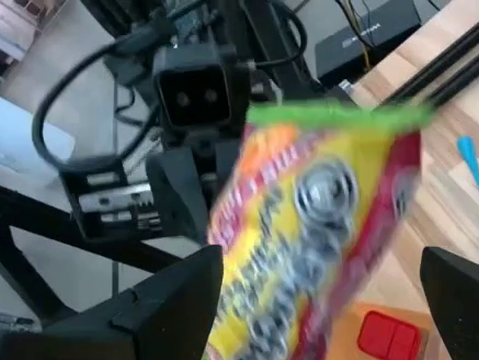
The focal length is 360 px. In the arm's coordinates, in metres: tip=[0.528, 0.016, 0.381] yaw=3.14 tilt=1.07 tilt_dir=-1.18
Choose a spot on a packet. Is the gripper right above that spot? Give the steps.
Packet: pixel (318, 220)
Spot straight below the gripper: (342, 272)
Error right in the image ≈ -0.002 m
Error up in the image ≈ 0.015 m
Image right, in the arm's axes = (cos(yaw), sin(yaw)) = (cos(3.14), sin(3.14)) = (-1.000, 0.002)
Image up, in the arm's axes = (-sin(yaw), cos(yaw)) = (-0.002, -1.000)
Move = error right * image right + error up * image up = -0.002 * (-1.000, 0.002) + 0.015 * (-0.002, -1.000) = (0.002, -0.015) m
New position = tip + move = (0.528, 0.016) + (0.002, -0.015) = (0.530, 0.001) m
Length of the move = sqrt(0.002^2 + (-0.015)^2) = 0.015 m
Lined up (within 0.02 m)? 0.015 < 0.02, so yes
